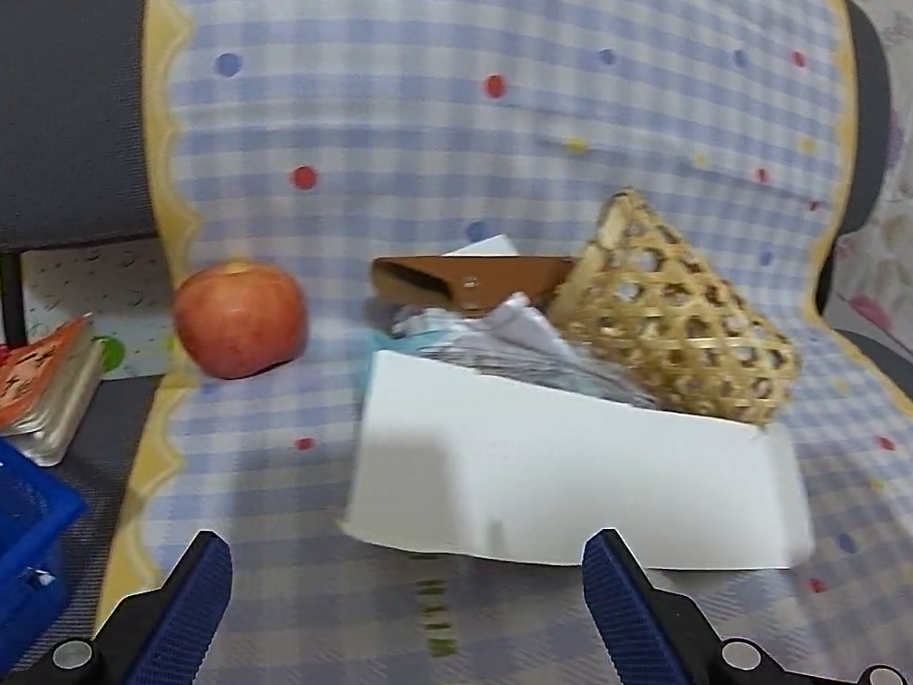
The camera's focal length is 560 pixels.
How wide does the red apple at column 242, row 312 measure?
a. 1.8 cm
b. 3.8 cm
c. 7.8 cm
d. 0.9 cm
c
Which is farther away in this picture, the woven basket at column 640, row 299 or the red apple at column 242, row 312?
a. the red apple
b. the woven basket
a
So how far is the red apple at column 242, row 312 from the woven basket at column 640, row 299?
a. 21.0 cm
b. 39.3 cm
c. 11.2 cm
a
